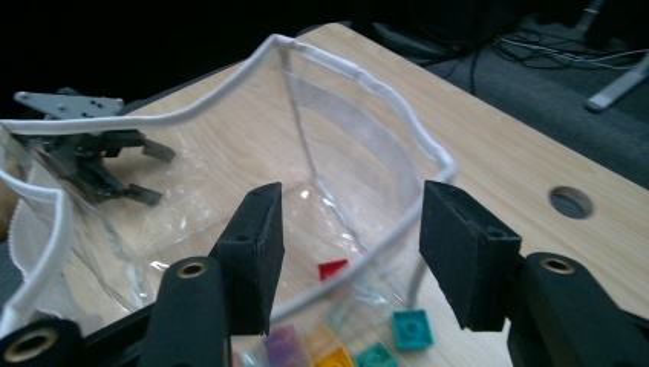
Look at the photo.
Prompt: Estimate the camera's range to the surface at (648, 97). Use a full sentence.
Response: The estimated depth of the surface at (648, 97) from the camera is 146.2 cm.

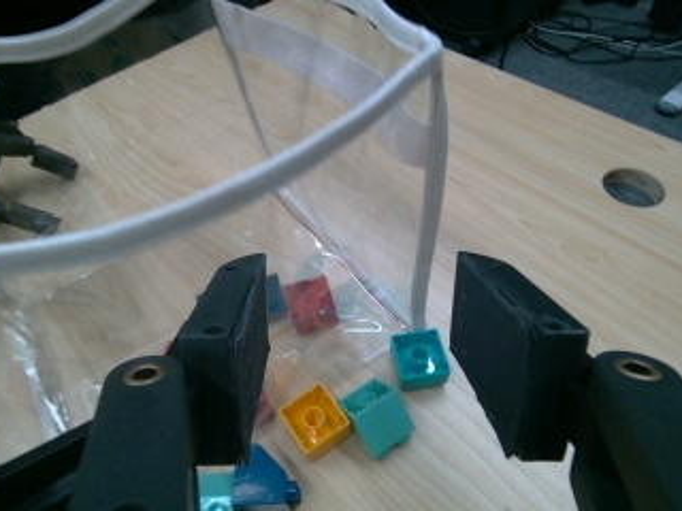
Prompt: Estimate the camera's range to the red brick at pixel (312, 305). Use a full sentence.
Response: The estimated depth of the red brick at pixel (312, 305) from the camera is 32.5 cm.

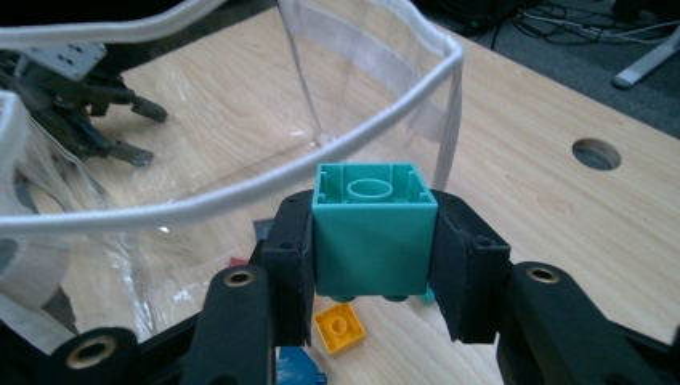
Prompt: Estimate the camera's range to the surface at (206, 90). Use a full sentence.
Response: The estimated depth of the surface at (206, 90) from the camera is 49.4 cm.

